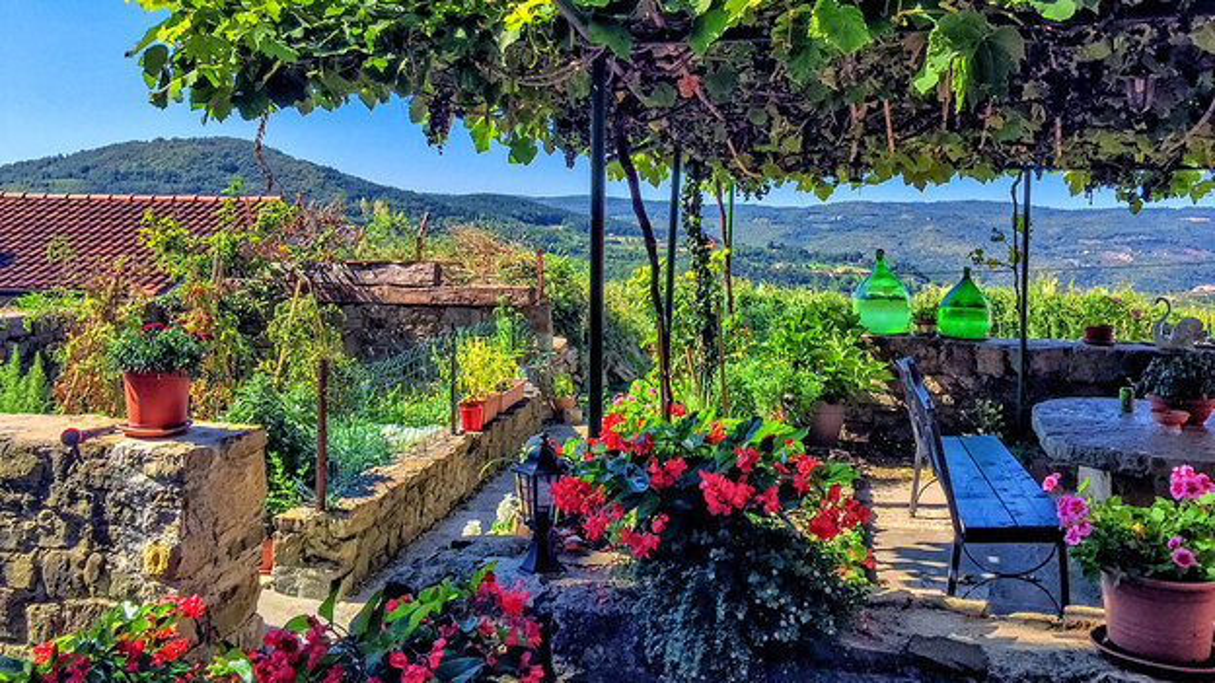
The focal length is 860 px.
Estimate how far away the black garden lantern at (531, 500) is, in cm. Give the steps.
Edge pixels: (536, 435), (547, 572)
True size: about 33.4 cm
Size in pixels = sqrt((547 - 536)^2 + (572 - 435)^2) = 137 px
Distance = focal length * true size / size in pixels = 860 * 33.4 / 137 = 209.7 cm
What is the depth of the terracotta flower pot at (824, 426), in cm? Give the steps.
Edge pixels: (823, 401), (823, 447)
True size: about 28.6 cm
Size in pixels = 447 - 401 = 46 px
Distance = focal length * true size / size in pixels = 860 * 28.6 / 46 = 534.7 cm
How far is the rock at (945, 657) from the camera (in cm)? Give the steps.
Edge pixels: (902, 647), (989, 664)
True size: about 18.1 cm
Size in pixels = sqrt((989 - 902)^2 + (664 - 647)^2) = 89 px
Distance = focal length * true size / size in pixels = 860 * 18.1 / 89 = 174.9 cm
